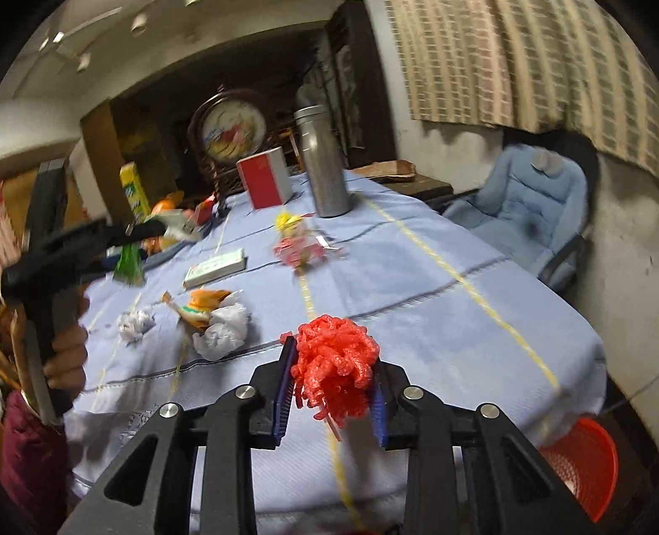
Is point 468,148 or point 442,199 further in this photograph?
point 468,148

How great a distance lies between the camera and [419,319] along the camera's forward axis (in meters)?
0.217

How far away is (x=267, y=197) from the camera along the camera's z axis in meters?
0.631

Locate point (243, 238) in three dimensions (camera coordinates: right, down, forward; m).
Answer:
(-0.175, -0.060, 0.502)

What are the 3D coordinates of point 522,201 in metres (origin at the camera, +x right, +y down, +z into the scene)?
(0.708, -0.252, 0.729)

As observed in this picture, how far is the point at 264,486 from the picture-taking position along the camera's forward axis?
11.3 cm

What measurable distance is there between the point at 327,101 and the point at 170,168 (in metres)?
2.272

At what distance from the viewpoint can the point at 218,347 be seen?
0.709 ft

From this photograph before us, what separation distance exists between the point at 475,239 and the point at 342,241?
18.9cm

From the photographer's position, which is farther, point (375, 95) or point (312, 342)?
point (375, 95)

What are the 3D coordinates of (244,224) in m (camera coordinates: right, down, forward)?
(-0.200, -0.104, 0.582)

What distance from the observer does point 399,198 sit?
1.462 ft

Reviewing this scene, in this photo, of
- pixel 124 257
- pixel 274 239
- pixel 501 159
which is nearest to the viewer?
pixel 124 257

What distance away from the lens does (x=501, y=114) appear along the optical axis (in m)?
0.630

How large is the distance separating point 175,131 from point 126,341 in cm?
474.8

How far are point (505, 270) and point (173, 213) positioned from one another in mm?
345

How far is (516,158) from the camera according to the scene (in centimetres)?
69.1

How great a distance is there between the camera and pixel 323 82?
210.2 cm

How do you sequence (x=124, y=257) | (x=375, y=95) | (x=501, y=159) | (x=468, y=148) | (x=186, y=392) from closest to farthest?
(x=124, y=257)
(x=186, y=392)
(x=501, y=159)
(x=468, y=148)
(x=375, y=95)

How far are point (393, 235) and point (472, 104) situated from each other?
88.2cm

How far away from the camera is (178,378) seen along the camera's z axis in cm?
21.4

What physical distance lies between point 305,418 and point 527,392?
0.523 feet
